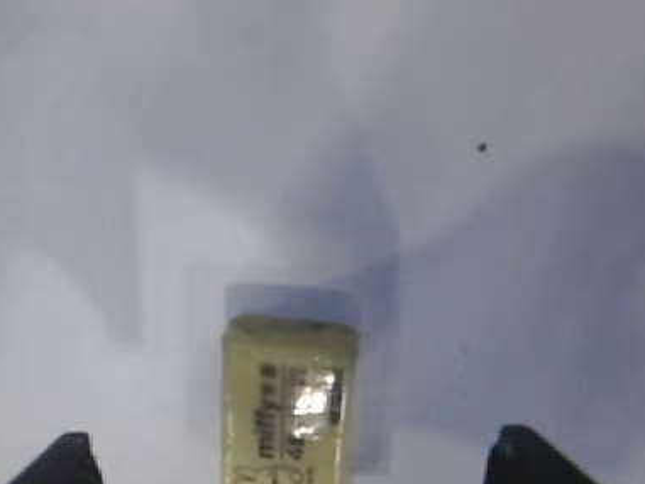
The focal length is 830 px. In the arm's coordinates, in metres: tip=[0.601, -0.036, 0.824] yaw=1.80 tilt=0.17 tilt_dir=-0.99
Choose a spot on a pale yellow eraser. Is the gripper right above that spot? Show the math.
Pale yellow eraser: pixel (288, 369)
Where the gripper would land: (298, 394)
Gap right in the image ≈ -0.002 m
Gap up in the image ≈ 0.005 m
Image right, in the arm's axes = (cos(yaw), sin(yaw)) = (cos(1.80), sin(1.80)) = (-0.227, 0.974)
Image up, in the arm's axes = (-sin(yaw), cos(yaw)) = (-0.974, -0.227)
Move = gap right × image right + gap up × image up = -0.002 × (-0.227, 0.974) + 0.005 × (-0.974, -0.227) = (-0.004, -0.003) m
Target = tip + move = (0.601, -0.036) + (-0.004, -0.003) = (0.597, -0.039) m
Length of the move = √((-0.004)² + (-0.003)²) = 0.005 m
Lined up (within 0.02 m)? 0.005 < 0.02, so yes
